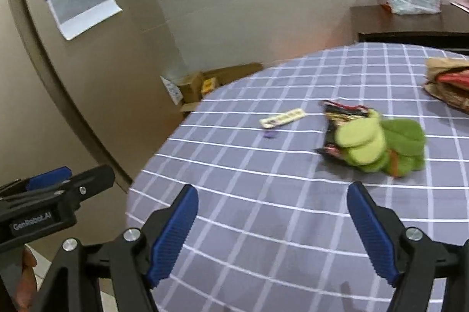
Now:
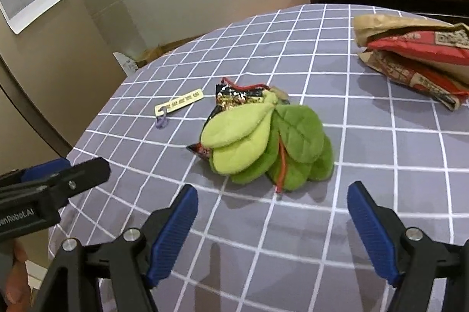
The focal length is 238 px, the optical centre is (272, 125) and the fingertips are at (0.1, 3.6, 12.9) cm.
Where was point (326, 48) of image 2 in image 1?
[397, 81]
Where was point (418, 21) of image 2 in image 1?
[468, 61]
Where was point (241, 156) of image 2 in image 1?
[371, 152]
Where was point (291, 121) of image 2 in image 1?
[397, 130]
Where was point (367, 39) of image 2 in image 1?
[436, 75]
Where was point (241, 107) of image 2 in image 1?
[359, 120]
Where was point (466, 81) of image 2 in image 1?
out of view
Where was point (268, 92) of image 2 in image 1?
[372, 111]
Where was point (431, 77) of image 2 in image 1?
out of view
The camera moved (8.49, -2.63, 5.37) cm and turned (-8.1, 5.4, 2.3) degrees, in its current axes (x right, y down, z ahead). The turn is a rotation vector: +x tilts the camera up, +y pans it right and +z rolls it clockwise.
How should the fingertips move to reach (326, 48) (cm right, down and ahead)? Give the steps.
In image 1: (397, 81)
Lens distortion: too large to triangulate
Estimated depth ≈ 24.9 cm
Right of the camera ≈ 6.0 cm
Down from the camera ≈ -8.5 cm
From the fingertips = (right, down, depth) - fingertips = (6.0, -8.5, 24.9) - (0.1, 3.6, 12.9) = (5.9, -12.1, 12.0) cm
Between the fingers? no
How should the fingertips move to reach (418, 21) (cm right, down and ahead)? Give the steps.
In image 1: (468, 61)
Lens distortion: too large to triangulate
Estimated depth ≈ 13.5 cm
Right of the camera ≈ 10.5 cm
Down from the camera ≈ -7.5 cm
From the fingertips = (right, down, depth) - fingertips = (10.5, -7.5, 13.5) - (0.1, 3.6, 12.9) = (10.4, -11.1, 0.6) cm
Between the fingers? no
